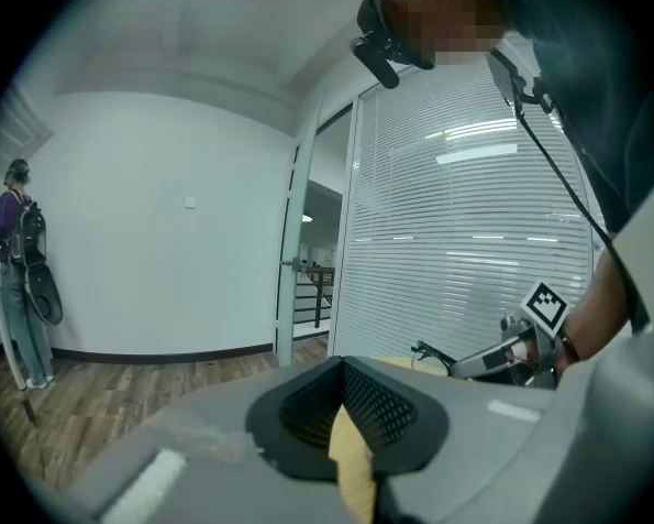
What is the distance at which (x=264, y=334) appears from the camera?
5.709 feet

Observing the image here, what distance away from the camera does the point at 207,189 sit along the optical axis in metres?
1.330

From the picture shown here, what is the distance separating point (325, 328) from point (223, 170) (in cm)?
235.5

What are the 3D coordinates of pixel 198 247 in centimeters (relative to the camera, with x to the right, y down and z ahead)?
(-118.6, -14.5, 132.0)

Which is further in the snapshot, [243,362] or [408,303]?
[243,362]

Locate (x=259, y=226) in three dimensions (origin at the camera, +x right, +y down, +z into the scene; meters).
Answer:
(-0.714, -0.383, 1.689)

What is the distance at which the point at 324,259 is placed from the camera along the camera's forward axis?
9.166 ft

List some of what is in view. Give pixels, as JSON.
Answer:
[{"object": "glasses", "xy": [431, 353]}, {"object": "person", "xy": [13, 273]}]

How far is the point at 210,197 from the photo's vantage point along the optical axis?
135.9 centimetres

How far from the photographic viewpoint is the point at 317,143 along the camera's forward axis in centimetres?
173.0

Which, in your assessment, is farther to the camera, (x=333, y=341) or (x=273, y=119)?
(x=273, y=119)

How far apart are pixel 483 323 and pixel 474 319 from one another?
36mm

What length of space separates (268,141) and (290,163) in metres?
0.371

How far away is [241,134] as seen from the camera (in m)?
1.460

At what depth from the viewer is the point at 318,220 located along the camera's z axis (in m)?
2.741

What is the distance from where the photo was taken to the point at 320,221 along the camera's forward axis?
2766 mm

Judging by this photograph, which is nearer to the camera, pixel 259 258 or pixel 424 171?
pixel 424 171

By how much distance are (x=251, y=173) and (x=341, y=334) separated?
1771 mm
